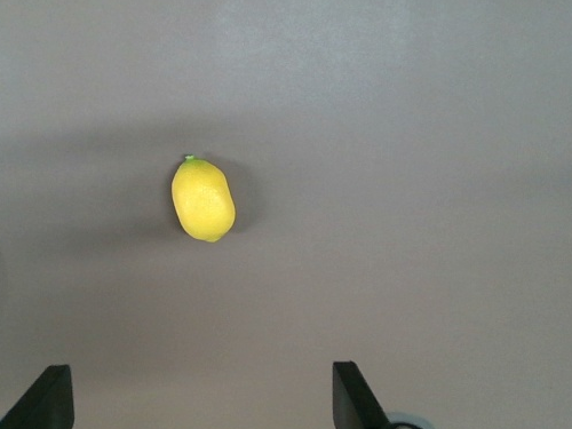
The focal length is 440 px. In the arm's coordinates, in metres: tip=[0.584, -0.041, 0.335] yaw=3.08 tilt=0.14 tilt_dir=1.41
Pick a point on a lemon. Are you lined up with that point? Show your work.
Lemon: at (200, 191)
Going straight down, the gripper lands at: (222, 193)
Error right in the image ≈ -0.021 m
Error up in the image ≈ 0.004 m
Image right, in the arm's axes = (cos(yaw), sin(yaw)) = (cos(3.08), sin(3.08)) = (-0.998, 0.062)
Image up, in the arm's axes = (-sin(yaw), cos(yaw)) = (-0.062, -0.998)
Move = error right × image right + error up × image up = -0.021 × (-0.998, 0.062) + 0.004 × (-0.062, -0.998) = (0.021, -0.005) m
Target = tip + move = (0.584, -0.041) + (0.021, -0.005) = (0.605, -0.046) m
Length of the move = √(0.021² + (-0.005)²) = 0.022 m
Lined up (within 0.02 m)? 0.022 ≥ 0.02, so no
